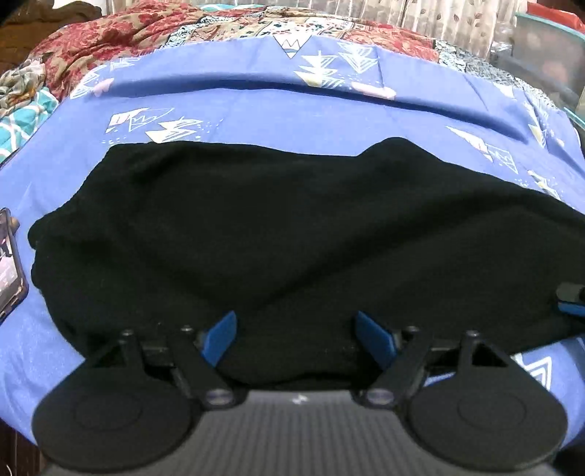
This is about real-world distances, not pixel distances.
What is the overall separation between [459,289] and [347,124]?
10.85 inches

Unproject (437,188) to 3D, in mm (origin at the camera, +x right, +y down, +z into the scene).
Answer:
(122, -54, 215)

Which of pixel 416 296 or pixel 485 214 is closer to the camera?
pixel 416 296

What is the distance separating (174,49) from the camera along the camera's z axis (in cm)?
45.3

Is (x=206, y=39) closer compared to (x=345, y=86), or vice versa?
(x=345, y=86)

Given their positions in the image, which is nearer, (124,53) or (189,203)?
(189,203)

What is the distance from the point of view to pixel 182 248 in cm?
14.4

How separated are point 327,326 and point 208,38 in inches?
26.15

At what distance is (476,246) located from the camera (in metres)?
0.182

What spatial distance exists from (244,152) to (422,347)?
0.204 metres

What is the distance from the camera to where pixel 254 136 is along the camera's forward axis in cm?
29.2

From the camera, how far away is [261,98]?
1.265ft

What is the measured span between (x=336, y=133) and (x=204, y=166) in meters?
0.190

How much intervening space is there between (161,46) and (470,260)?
0.779 metres

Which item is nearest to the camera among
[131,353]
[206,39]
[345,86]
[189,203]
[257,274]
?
[131,353]

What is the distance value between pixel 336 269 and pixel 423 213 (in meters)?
0.093

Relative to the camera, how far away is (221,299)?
13.6 centimetres

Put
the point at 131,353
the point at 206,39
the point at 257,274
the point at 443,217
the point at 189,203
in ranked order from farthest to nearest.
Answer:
1. the point at 206,39
2. the point at 443,217
3. the point at 189,203
4. the point at 257,274
5. the point at 131,353

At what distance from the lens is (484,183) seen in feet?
0.737

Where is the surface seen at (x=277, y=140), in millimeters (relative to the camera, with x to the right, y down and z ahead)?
(-25, -123, 290)

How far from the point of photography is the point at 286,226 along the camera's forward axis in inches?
6.94

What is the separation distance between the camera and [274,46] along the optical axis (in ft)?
1.444

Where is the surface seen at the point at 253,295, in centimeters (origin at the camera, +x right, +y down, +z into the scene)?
(-2.4, 2.4, 14.0)
